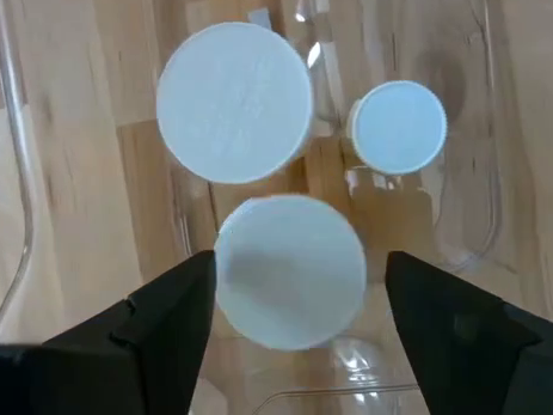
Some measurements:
the white cap located at (235, 91) width estimate (centimeters)	4.2
depth at the white cap located at (235, 91) (centimeters)	10.2
